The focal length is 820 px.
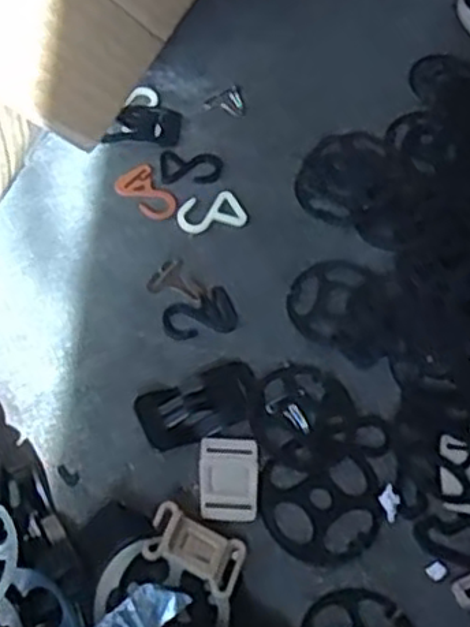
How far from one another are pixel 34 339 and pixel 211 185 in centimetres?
15.6

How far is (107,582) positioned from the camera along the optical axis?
1.409ft

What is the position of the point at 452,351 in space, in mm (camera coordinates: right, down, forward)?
(123, 20, 491)

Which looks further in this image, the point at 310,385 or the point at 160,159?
the point at 160,159

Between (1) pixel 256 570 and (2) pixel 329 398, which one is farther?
(2) pixel 329 398

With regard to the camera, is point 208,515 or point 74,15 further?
point 208,515

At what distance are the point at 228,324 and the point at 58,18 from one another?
238mm

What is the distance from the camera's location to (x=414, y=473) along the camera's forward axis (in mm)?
473

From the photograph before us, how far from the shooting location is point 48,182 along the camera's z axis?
0.54 meters

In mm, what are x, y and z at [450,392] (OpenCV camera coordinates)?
(120, 42, 487)

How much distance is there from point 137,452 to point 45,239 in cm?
15.0

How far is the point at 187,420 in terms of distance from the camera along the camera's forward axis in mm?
463

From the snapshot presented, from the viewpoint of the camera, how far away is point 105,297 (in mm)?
505

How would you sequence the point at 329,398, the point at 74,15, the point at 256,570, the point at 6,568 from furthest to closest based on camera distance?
the point at 329,398 > the point at 256,570 > the point at 6,568 > the point at 74,15

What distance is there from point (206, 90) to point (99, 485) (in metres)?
0.29

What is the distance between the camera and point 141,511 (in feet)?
1.48

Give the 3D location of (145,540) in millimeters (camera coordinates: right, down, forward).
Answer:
(-46, 113, 430)

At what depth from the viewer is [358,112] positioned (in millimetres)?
580

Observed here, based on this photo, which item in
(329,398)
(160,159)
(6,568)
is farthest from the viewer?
(160,159)

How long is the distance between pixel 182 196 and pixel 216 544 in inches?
8.65

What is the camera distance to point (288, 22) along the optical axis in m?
0.62

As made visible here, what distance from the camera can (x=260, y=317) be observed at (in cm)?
50.7

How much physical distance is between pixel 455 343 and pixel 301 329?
0.09 meters
